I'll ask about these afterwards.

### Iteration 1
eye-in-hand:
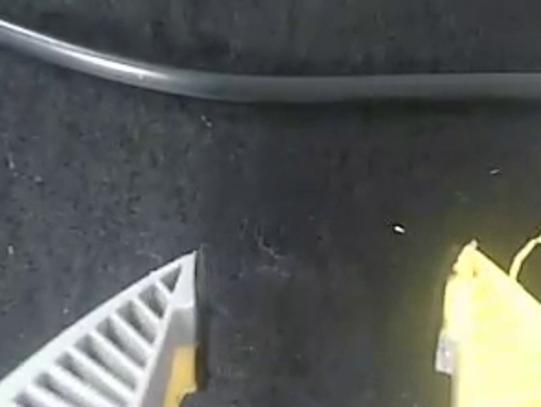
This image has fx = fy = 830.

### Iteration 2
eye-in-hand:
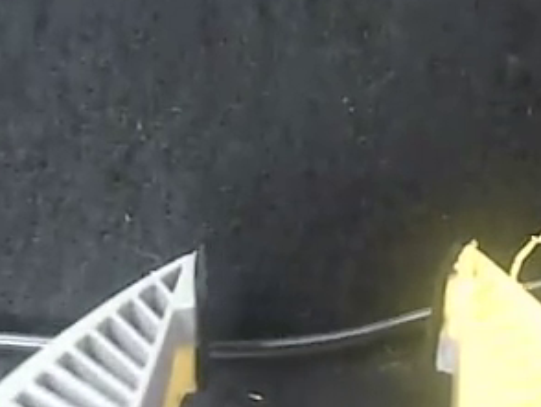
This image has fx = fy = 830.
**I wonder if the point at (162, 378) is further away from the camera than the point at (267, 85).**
No.

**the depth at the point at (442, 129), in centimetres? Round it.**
14

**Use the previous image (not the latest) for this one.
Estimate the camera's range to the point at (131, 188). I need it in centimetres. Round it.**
14

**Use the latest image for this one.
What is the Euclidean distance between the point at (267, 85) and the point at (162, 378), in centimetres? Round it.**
5

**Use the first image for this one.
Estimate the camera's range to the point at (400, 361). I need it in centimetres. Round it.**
15

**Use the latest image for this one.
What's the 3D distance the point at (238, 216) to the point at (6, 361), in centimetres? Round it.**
4

